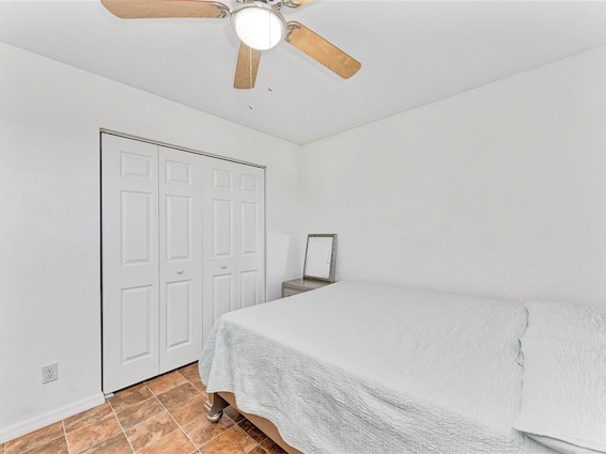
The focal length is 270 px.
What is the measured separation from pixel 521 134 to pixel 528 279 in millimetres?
1080

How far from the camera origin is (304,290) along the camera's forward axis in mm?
2969

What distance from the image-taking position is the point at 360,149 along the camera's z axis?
2925 millimetres

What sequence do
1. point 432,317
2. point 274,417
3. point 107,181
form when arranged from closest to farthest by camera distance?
point 274,417, point 432,317, point 107,181

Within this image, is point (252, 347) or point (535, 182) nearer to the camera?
point (252, 347)

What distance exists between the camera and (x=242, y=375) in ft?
5.00

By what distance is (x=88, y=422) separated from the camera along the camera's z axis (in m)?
1.83

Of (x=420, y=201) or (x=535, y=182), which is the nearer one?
(x=535, y=182)

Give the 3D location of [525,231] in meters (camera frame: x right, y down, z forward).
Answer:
(1.65, 0.03, 1.89)

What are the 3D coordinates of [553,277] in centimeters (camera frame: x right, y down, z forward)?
(176, 35, 179)

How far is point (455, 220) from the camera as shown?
7.32ft

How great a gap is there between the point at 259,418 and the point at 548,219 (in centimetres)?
229

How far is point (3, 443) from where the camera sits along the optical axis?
66.1 inches

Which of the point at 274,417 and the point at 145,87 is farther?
the point at 145,87

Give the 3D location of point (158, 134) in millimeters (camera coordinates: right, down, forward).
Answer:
(-1225, -794, 2365)

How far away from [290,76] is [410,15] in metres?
0.91

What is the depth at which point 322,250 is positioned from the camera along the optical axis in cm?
325

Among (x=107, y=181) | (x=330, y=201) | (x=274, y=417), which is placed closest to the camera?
(x=274, y=417)

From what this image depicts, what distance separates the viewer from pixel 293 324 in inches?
62.8

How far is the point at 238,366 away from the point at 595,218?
243 cm

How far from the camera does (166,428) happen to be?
1.73 m

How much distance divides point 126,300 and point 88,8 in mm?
1904

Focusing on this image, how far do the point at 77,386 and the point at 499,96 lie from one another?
148 inches
